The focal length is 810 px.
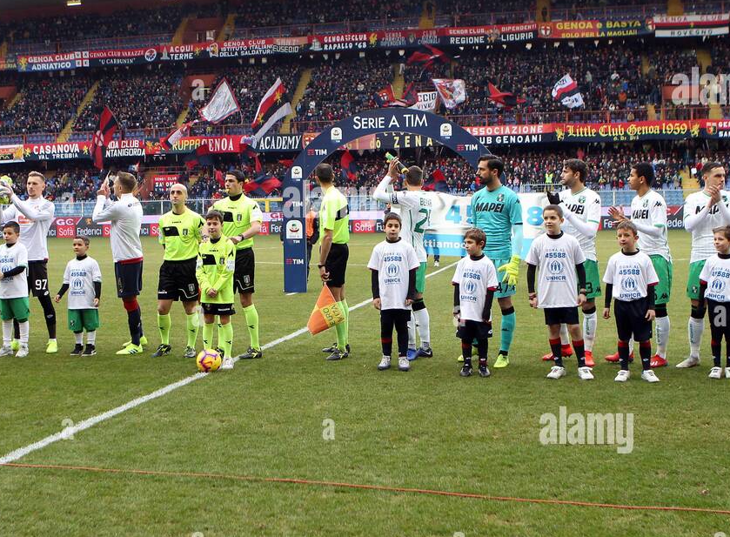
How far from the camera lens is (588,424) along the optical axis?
6791 mm

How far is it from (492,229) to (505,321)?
1117 mm

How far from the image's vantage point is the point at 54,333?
10.8 m

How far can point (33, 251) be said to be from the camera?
35.5 ft

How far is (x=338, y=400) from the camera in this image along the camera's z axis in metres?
7.81

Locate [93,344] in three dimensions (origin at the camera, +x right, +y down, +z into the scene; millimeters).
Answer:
(-3581, 998, 10599)

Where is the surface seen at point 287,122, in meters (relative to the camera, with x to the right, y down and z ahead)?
(-4.52, -8.52, 46.93)

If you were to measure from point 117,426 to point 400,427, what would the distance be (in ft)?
7.94

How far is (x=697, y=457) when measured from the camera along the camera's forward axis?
6.04 metres

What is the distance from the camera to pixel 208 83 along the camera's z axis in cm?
5190

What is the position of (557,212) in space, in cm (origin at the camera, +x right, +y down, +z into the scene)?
(207, -60, 885)

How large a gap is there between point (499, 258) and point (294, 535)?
577 cm

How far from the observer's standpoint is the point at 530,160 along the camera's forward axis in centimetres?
4469

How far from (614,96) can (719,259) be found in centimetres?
3842

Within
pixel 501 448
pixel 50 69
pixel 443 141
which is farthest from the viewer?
pixel 50 69

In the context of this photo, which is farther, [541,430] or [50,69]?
[50,69]

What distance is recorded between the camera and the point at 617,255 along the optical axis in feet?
30.0

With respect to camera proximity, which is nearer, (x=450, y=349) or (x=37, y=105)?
(x=450, y=349)

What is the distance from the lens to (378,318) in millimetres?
13451

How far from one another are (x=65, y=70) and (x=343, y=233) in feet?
158

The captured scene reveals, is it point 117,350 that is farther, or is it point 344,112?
point 344,112

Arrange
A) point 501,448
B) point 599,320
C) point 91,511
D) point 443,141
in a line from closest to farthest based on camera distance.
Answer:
point 91,511 → point 501,448 → point 599,320 → point 443,141

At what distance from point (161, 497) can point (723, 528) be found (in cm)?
338
